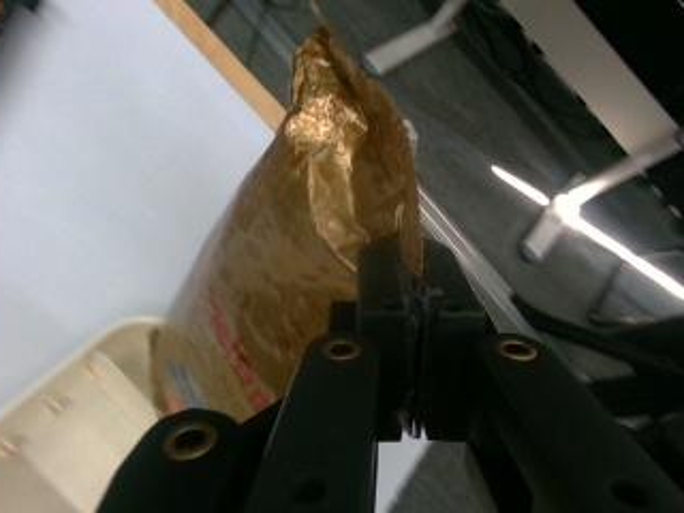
How much distance separates the camera from the spot at pixel (456, 159)? Answer in feet.
Answer:
4.8
How much distance separates the camera from the spot at pixel (620, 78)? Answer in feet.
Answer:
4.3
How much distance separates the camera from the spot at pixel (563, 276)? Answer in feet.
Answer:
4.9
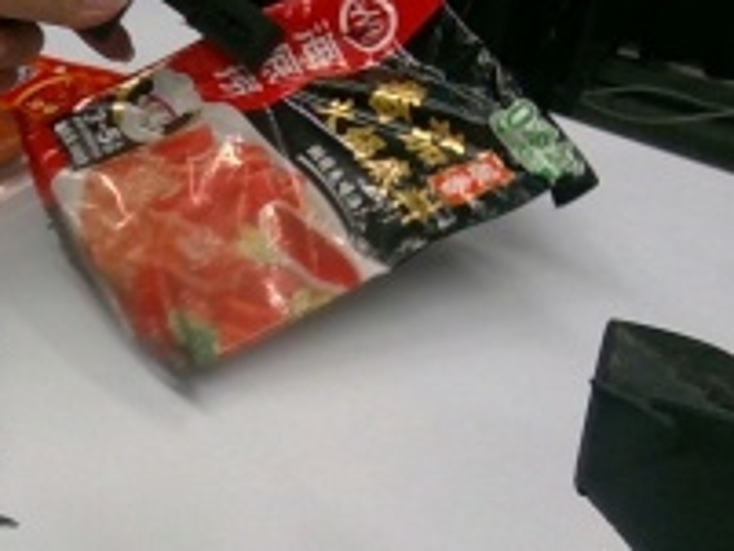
How much distance separates the camera from the spot at pixel (5, 297)? Answer in feet.
Answer:
1.1
How much distance separates the camera from the spot at pixel (20, 538)? Answer in feet.
Answer:
0.8
How much distance separates the camera from the spot at pixel (618, 96)? Answer in feet.
Answer:
6.8
